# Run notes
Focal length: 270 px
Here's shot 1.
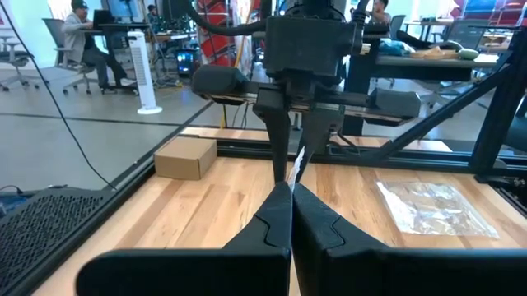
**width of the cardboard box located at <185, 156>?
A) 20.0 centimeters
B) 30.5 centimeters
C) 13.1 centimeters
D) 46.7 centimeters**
C) 13.1 centimeters

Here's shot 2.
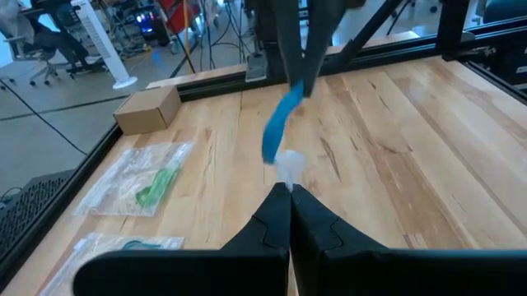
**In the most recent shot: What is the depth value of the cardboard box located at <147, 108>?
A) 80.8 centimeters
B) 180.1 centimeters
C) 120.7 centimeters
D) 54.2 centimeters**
D) 54.2 centimeters

